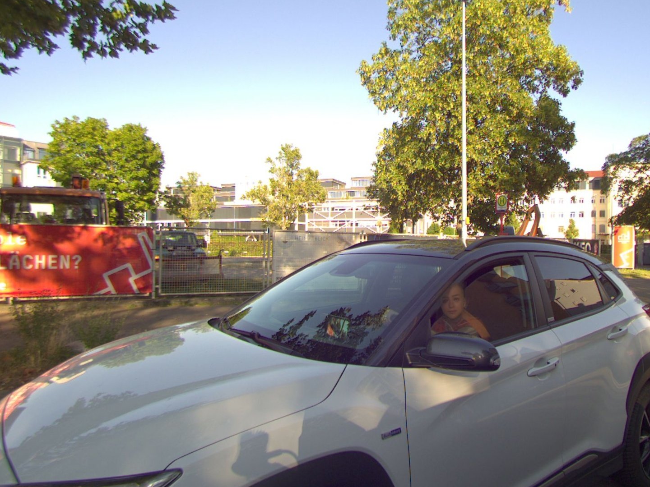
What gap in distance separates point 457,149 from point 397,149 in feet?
7.81

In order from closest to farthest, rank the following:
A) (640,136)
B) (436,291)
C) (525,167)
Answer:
(436,291) → (525,167) → (640,136)

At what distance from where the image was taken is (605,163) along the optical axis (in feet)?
127

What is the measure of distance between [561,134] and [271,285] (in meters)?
14.8

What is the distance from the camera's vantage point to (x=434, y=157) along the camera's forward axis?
18.8m

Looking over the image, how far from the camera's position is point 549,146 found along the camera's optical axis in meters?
15.9

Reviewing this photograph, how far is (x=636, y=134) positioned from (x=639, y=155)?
6.84 ft

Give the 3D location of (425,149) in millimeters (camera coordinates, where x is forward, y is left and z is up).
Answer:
(16262, -3734, 3330)

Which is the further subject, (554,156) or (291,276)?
(554,156)

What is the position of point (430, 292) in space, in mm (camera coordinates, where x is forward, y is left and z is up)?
(3872, -933, -418)

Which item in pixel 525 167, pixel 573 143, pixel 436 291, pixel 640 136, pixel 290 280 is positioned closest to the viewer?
pixel 290 280

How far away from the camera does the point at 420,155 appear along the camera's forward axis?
18.2 meters

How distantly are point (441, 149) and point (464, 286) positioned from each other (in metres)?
13.8

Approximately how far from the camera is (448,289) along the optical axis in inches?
154

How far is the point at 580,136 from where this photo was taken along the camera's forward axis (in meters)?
14.9

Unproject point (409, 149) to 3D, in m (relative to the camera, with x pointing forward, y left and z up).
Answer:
(16.79, -3.21, 3.42)

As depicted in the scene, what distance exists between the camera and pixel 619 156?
39.4 metres

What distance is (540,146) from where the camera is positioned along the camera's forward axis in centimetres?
1529

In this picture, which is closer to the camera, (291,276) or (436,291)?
(291,276)

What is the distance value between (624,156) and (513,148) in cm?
2972

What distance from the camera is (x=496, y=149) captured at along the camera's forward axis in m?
18.1

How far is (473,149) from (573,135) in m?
3.92

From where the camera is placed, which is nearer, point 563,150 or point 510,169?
point 510,169
